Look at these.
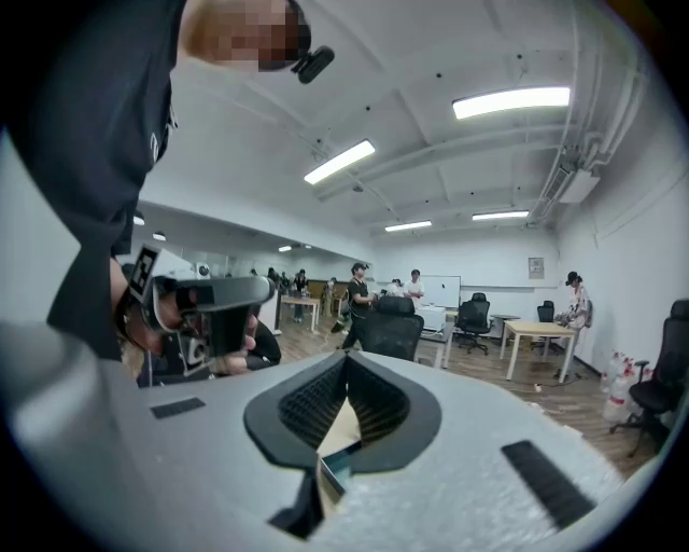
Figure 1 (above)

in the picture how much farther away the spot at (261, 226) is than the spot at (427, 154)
By about 0.67 m.
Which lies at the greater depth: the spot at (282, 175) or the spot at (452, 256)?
The spot at (452, 256) is further.
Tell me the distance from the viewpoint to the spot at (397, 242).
Estimated at 5.53 m.
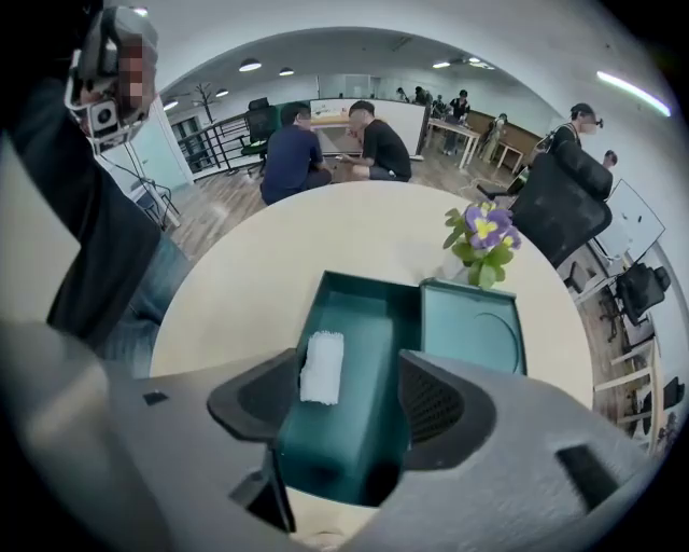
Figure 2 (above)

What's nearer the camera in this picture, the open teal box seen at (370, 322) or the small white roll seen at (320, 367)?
The closer one is the small white roll.
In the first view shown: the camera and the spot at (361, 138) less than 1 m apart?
no
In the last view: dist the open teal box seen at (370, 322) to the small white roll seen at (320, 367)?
I get 0.09 m.
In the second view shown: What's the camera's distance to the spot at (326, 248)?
Around 0.31 m.
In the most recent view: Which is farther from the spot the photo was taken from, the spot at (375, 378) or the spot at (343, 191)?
The spot at (343, 191) sits farther back.
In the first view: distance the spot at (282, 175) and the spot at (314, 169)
1.66 m
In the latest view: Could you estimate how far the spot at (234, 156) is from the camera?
About 2.33 m from the camera.
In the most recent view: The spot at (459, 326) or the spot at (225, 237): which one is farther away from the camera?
The spot at (225, 237).
